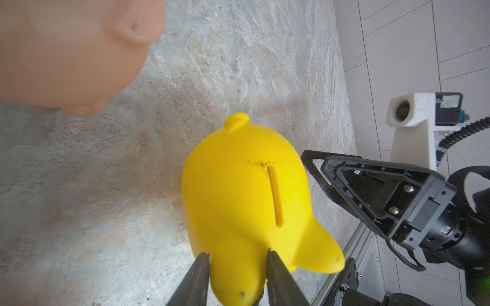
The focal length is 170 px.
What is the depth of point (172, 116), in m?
0.17
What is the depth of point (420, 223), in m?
0.15
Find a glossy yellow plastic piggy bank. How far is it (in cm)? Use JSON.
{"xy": [245, 189], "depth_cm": 9.4}
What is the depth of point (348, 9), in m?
0.48
